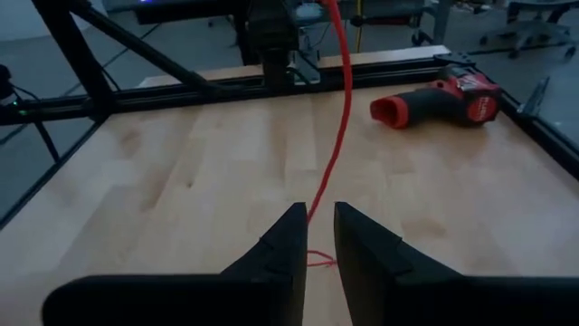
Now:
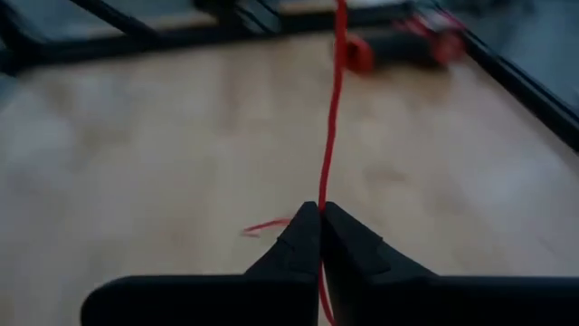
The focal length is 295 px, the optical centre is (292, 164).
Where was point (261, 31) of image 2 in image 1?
[304, 86]
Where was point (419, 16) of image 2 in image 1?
[453, 77]
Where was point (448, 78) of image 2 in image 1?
[483, 136]
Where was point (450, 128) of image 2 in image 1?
[486, 184]
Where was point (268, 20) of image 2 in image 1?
[310, 75]
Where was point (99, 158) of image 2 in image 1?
[162, 197]
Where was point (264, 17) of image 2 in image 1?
[308, 74]
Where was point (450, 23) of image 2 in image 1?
[484, 83]
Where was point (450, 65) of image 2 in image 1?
[484, 124]
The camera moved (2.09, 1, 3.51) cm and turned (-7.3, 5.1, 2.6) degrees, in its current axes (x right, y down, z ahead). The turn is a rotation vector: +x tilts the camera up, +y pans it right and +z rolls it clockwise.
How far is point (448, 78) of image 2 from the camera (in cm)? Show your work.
Same point in image 1: (483, 136)
Lens distortion: small
Corrected for the turn = (483, 136) rotated by (7.3, -5.1, -2.6) degrees = (449, 92)
Parallax in y = 92 - 78 = 14 px
Pixels from centre = 92 - 164 = -72 px
Depth = (focal length * move down - pixels from centre * move ahead) / parallax = (295 * 1 - (-72) * 3.51) / 14 = (295 - (-252.72)) / 14 = 547.72 / 14 = 39.1 cm
